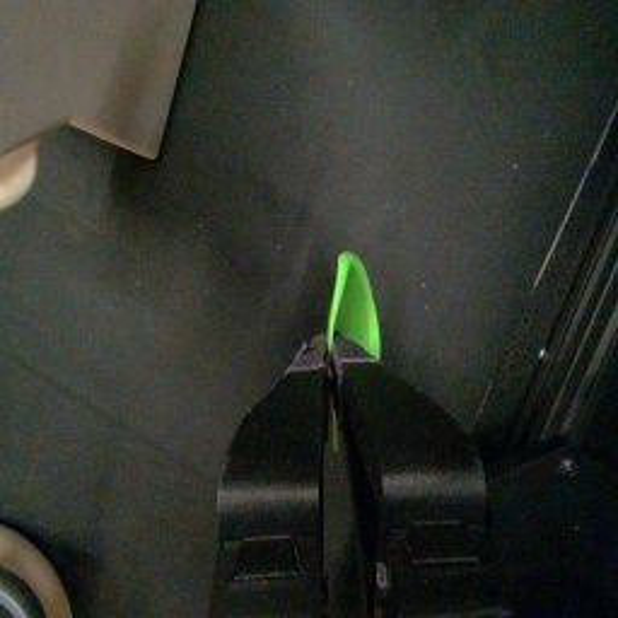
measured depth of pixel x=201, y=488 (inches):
8
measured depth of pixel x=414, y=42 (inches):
7
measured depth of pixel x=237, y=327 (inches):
8
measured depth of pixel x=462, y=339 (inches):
7
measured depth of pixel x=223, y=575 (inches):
3
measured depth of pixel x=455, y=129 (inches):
7
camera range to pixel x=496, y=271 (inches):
7
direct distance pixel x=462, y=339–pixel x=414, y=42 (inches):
4
